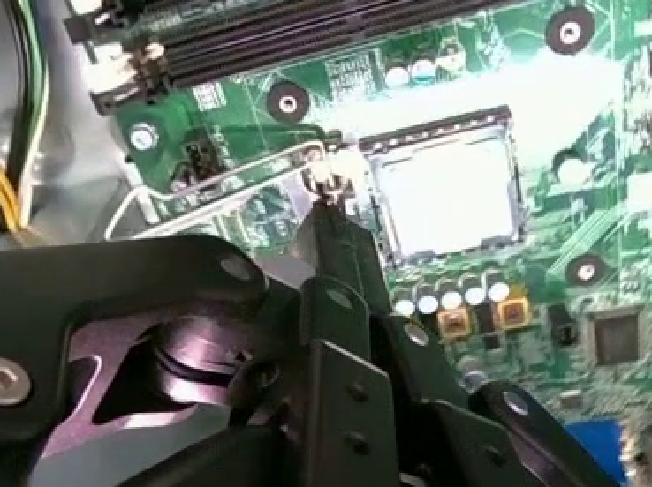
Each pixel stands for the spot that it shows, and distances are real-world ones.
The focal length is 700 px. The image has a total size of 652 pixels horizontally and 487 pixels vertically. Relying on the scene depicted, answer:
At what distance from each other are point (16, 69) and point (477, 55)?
132 millimetres

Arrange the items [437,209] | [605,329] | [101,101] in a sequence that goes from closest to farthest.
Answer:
[101,101]
[437,209]
[605,329]

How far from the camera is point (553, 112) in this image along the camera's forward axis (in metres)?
0.197

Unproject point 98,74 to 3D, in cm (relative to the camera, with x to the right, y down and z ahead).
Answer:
(-5.8, -4.3, 17.7)

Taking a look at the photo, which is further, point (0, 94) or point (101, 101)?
point (0, 94)

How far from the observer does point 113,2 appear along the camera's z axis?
170mm

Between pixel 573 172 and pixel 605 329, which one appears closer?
pixel 573 172

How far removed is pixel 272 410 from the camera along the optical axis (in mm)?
98

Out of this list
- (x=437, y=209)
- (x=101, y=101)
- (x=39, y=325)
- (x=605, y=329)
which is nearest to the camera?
(x=39, y=325)

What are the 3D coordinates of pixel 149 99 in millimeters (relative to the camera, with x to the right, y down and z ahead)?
(-47, -38, 185)

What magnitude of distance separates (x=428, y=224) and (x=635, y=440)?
0.126 metres

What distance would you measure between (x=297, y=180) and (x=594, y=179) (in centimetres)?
8.6

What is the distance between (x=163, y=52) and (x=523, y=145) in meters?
0.102

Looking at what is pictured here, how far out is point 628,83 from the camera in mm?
193

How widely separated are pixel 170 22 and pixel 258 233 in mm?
69

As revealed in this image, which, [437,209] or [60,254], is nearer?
[60,254]

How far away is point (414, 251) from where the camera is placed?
215mm

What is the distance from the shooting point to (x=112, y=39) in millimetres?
178

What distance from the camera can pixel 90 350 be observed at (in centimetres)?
9.3

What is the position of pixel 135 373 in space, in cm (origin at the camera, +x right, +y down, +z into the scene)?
(-3.1, 2.1, 11.1)

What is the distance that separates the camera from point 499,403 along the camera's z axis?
0.122 m

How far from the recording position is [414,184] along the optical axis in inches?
7.99
